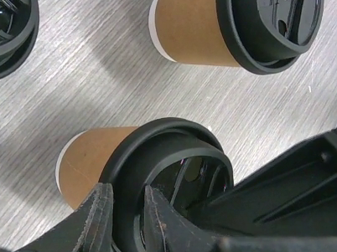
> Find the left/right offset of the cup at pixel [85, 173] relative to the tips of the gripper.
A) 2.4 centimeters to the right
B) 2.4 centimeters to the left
B)
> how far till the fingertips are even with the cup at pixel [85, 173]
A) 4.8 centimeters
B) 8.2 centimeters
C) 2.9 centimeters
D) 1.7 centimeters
C)
